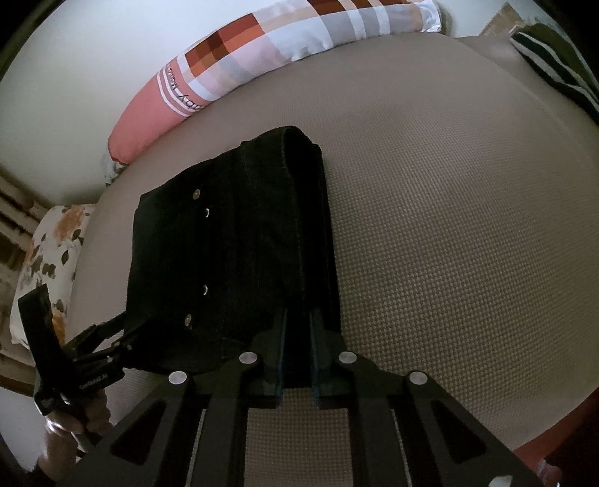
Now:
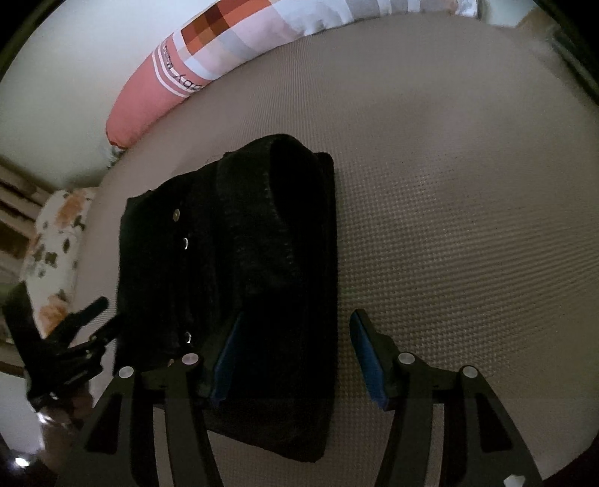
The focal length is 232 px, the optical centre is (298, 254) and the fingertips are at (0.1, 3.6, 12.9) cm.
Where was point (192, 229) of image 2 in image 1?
[214, 202]
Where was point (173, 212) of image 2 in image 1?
[193, 192]
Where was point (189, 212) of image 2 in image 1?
[210, 190]
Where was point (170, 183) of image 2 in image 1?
[187, 171]
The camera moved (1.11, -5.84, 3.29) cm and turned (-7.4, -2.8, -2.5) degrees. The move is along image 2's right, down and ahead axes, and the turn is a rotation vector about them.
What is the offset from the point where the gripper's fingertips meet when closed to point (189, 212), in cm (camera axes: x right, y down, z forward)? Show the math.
Match in image 1: (210, 190)
Lens distortion: too large to triangulate
Depth ≈ 14.2 cm
Right of the camera ≈ -7.3 cm
Down from the camera ≈ -2.8 cm
Offset = (right, down, depth) − fingertips = (-7.3, -2.8, 14.2) − (0.1, 3.6, 12.9) = (-7.4, -6.4, 1.3) cm
Between the fingers? no
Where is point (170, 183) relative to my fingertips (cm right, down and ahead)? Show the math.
Match in image 1: (187, 171)
Lens distortion: too large to triangulate
Depth ≈ 16.2 cm
Right of the camera ≈ -10.5 cm
Down from the camera ≈ -5.8 cm
Offset = (right, down, depth) − fingertips = (-10.5, -5.8, 16.2) − (0.1, 3.6, 12.9) = (-10.6, -9.4, 3.3) cm
Between the fingers? no
